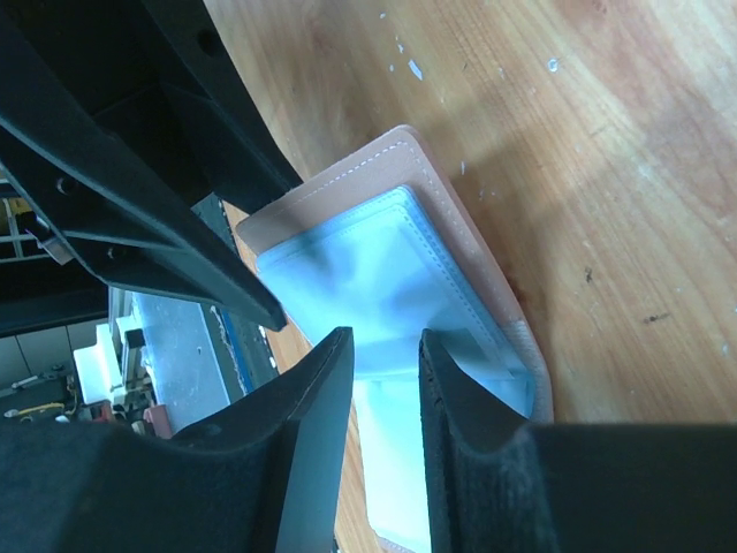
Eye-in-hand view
1. Which one is more distant from the lens: the surface at (676, 282) or the surface at (334, 272)?
The surface at (334, 272)
2. Compute the depth of the surface at (441, 59) in camera coordinates. Measure in centimeters.
14.8 centimetres
3. Range to the surface at (32, 323) (centimeters)?
368.6 centimetres
4. What's the z-distance of the surface at (560, 160) from the camera (centimeters)?
12.0 centimetres
5. Estimate the distance from the camera to the surface at (442, 50). Measure in centimeters.
14.8 centimetres
6. Check whether the distance from the camera to the surface at (7, 125) exceeds 7 centimetres.
Yes
